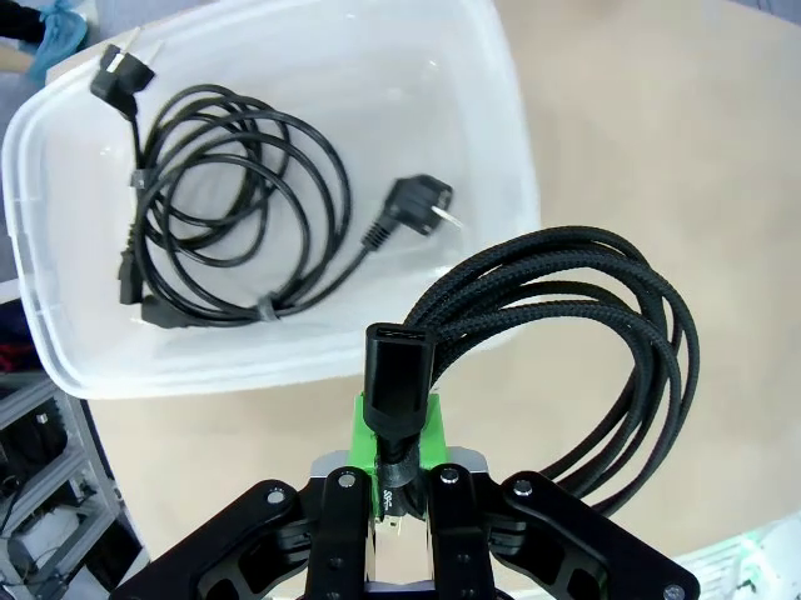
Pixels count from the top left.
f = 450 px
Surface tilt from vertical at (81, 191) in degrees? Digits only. 8
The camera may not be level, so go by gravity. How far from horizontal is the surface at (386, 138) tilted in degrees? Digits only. 3
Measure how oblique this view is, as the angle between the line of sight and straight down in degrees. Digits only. 12
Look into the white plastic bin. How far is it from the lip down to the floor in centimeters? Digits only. 10
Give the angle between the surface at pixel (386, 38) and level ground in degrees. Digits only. 76
